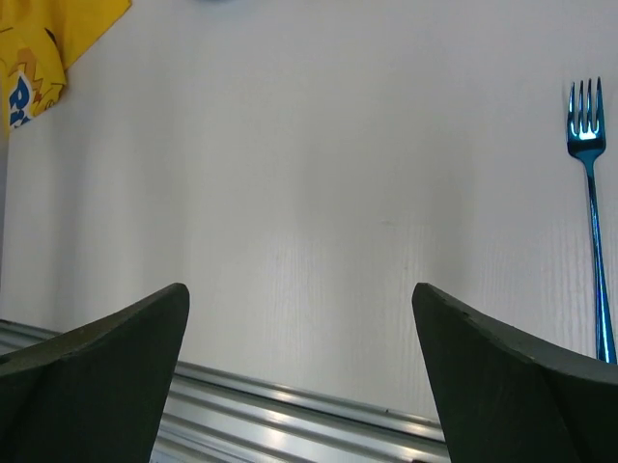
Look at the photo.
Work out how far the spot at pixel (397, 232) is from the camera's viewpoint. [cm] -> 34.9 centimeters
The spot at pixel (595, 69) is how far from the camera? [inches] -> 11.2 inches
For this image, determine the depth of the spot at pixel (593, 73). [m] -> 0.285 meters
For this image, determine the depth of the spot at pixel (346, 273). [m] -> 0.371 meters
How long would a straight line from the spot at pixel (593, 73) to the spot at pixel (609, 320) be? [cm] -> 18.6 centimeters
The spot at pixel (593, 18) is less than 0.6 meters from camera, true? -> yep
